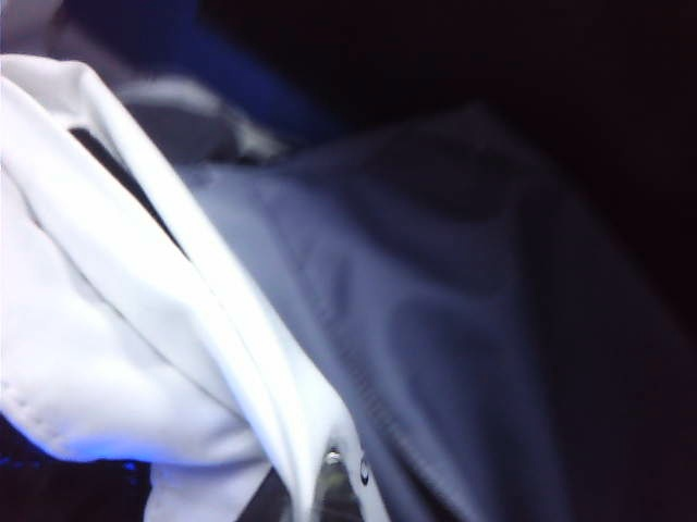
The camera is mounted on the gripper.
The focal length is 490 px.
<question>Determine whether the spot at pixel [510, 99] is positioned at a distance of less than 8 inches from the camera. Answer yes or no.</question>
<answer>no</answer>
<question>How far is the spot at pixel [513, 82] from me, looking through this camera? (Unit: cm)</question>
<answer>32.8</answer>
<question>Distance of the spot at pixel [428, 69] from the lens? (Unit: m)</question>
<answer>0.349</answer>
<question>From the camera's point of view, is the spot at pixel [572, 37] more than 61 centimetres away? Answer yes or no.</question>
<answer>no</answer>
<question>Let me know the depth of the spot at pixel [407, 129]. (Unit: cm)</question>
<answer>33.4</answer>
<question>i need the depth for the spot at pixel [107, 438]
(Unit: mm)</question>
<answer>120</answer>
